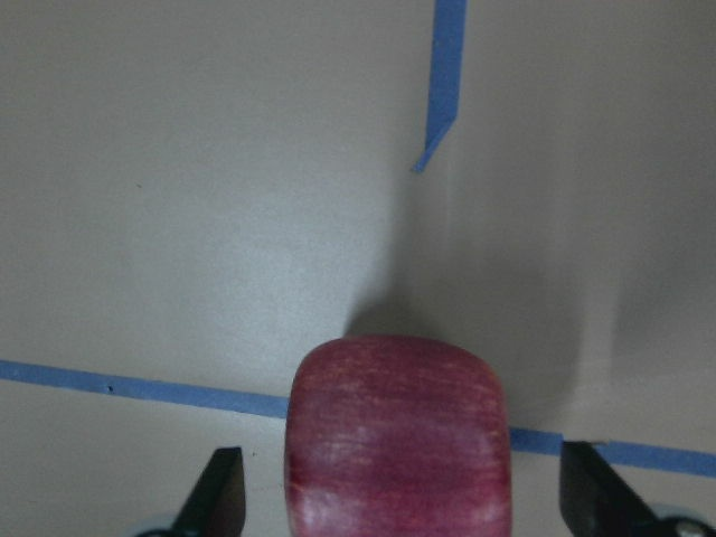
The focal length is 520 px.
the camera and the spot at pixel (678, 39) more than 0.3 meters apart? no
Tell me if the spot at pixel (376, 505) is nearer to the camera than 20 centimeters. yes
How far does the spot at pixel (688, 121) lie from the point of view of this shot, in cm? 16.0
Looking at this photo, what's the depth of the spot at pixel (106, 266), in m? 0.215
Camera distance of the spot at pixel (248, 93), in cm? 18.5
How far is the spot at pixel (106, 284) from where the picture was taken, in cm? 21.7
